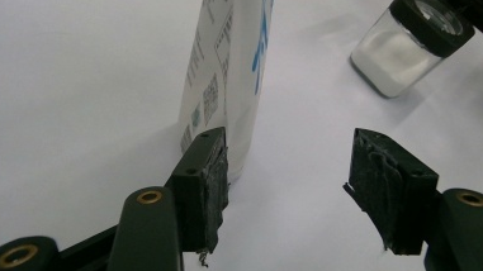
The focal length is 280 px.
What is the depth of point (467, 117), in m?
0.343
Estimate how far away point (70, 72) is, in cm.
18.8
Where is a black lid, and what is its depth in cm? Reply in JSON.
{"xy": [439, 36], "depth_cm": 23.4}
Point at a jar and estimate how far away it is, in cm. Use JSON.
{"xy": [420, 32], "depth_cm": 24.2}
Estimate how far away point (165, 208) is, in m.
0.068
